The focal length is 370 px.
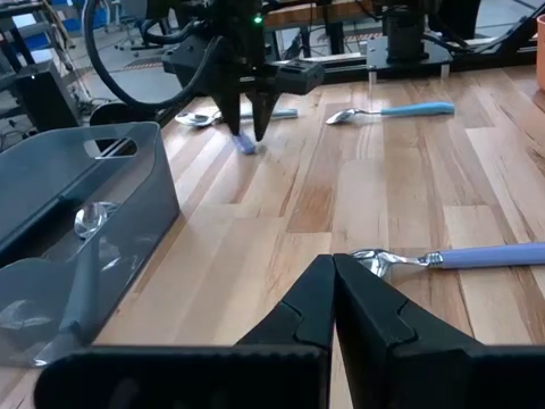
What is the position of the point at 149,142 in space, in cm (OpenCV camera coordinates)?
(-10.9, -5.5, 33.8)

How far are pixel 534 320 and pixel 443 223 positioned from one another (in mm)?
97

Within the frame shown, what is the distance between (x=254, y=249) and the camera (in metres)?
0.293

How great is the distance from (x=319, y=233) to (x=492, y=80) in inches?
15.16

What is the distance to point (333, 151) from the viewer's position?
1.322 feet

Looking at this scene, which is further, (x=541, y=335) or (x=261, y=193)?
(x=261, y=193)

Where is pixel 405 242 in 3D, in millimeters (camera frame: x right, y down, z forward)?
(99, 28, 264)

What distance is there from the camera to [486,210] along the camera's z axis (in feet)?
0.897

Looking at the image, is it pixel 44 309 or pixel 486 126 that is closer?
pixel 44 309

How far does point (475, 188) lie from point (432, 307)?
13.9 centimetres

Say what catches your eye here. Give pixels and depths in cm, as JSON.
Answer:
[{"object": "purple-handled spoon", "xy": [470, 258], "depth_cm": 23.0}]

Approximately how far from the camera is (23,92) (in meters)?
3.096

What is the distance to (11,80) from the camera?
3.182m

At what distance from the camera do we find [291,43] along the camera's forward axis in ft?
7.549

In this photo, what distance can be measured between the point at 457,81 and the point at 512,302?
0.403m

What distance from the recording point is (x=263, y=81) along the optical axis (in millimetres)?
377

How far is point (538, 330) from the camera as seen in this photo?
0.187 metres

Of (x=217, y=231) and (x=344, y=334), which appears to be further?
(x=217, y=231)
